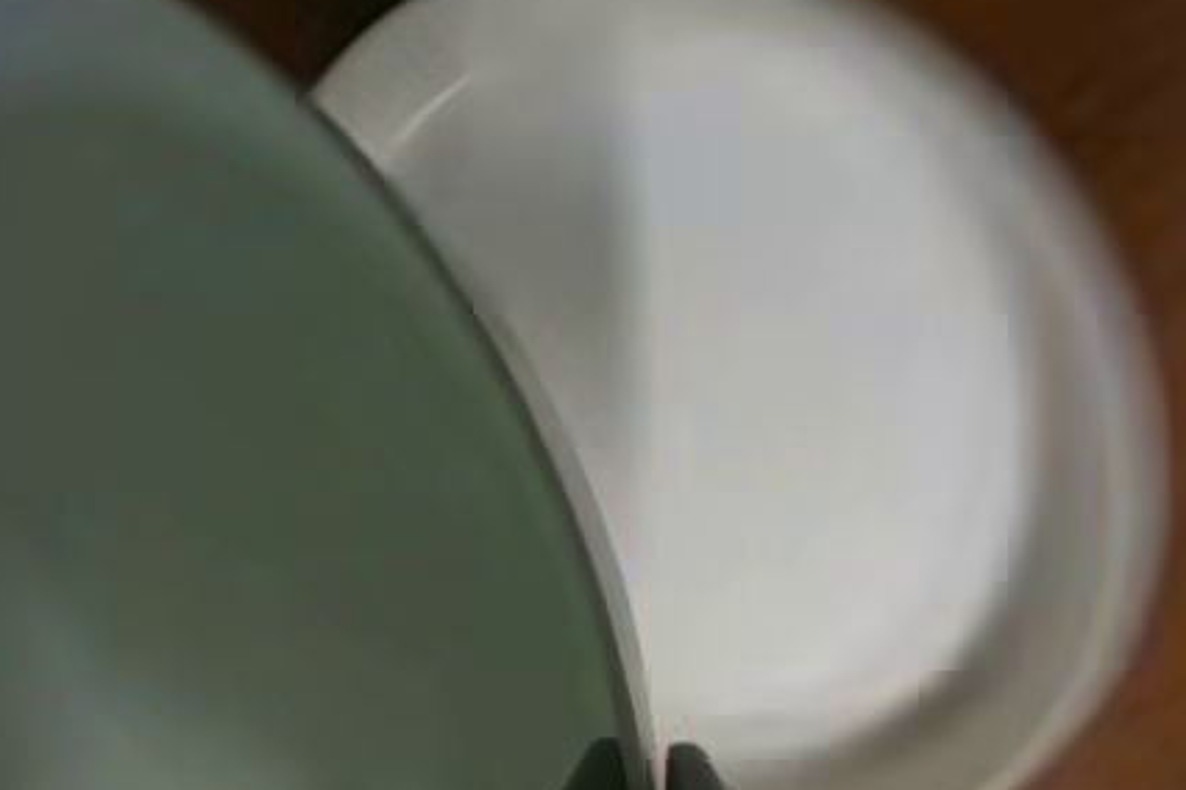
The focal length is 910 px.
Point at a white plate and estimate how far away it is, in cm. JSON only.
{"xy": [753, 218], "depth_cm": 16.5}
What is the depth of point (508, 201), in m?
0.185
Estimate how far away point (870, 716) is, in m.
0.195
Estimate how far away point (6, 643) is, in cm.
13.6
